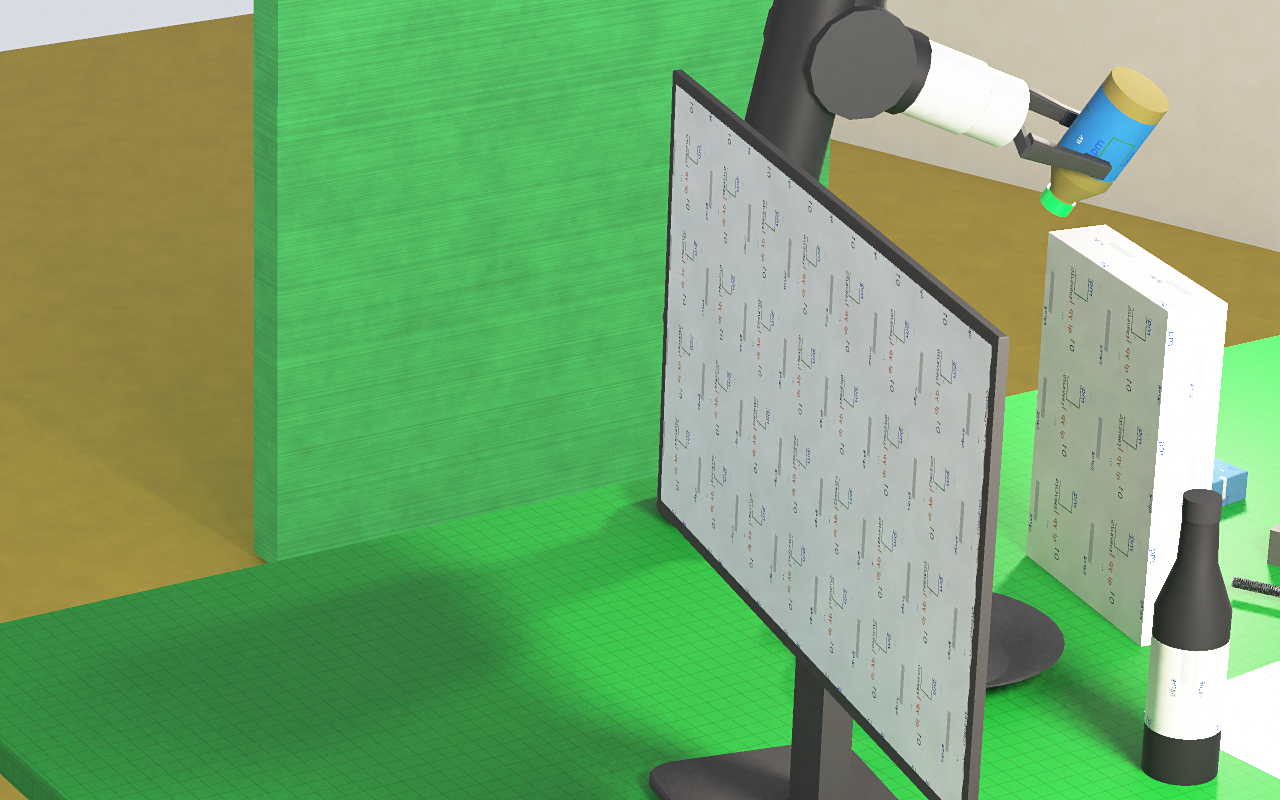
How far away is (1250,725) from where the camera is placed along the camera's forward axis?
3.477 m

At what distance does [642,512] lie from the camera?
383.6 cm

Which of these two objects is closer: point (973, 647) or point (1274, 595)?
point (973, 647)

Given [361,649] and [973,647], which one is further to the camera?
[361,649]

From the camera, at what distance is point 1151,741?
11.078 ft

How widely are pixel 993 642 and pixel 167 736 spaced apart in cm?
69.2

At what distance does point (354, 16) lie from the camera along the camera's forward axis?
5.684 meters

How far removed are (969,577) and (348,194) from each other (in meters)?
2.932

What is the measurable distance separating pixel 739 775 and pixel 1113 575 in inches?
17.87

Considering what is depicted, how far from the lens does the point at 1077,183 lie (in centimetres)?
382.9

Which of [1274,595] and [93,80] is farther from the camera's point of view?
[93,80]

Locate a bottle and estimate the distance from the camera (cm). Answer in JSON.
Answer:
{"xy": [1106, 135], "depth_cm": 380.2}

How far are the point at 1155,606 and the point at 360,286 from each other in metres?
2.618

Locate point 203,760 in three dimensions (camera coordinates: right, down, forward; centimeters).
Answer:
(-33.7, 27.8, 336.2)

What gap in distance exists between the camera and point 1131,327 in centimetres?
355.5

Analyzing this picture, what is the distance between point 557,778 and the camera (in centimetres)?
335.2

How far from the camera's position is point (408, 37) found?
574.2 centimetres

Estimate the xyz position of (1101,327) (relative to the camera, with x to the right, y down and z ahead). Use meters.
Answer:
(0.381, -0.060, 3.602)
